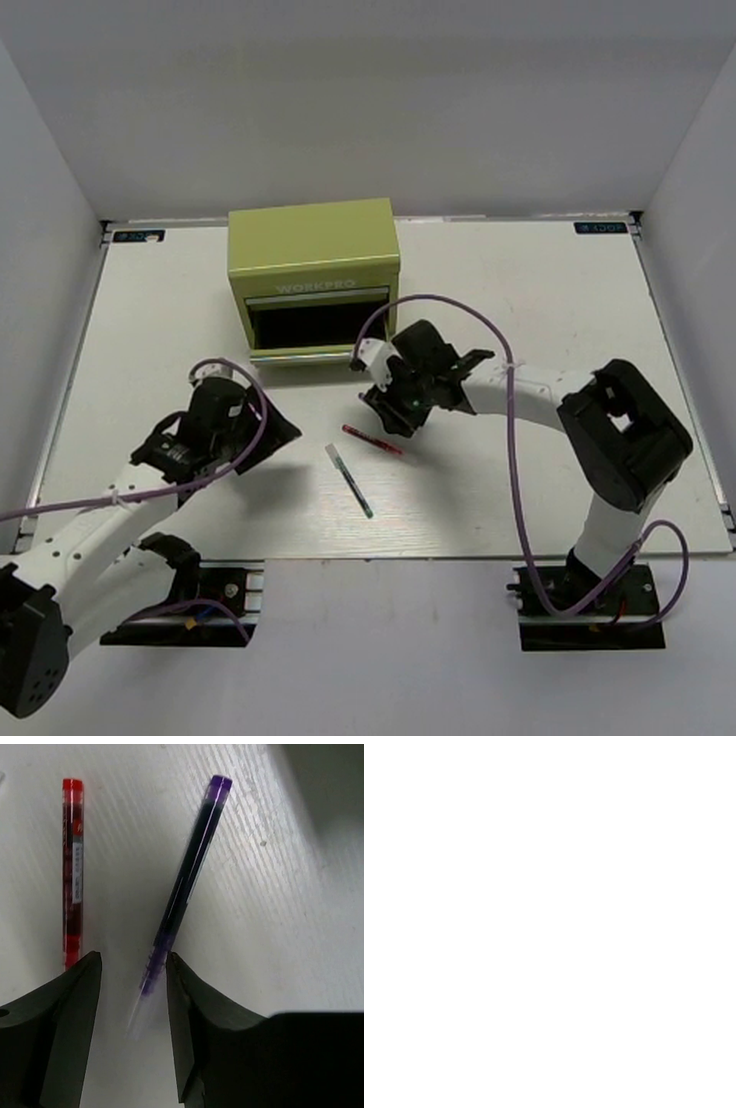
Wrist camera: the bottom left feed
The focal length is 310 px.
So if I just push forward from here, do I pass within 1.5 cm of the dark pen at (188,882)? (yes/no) no
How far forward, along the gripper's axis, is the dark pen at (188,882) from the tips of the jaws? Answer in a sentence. Along the gripper's pointing direction, the dark pen at (188,882) lies ahead of the fingertips by 3 cm.
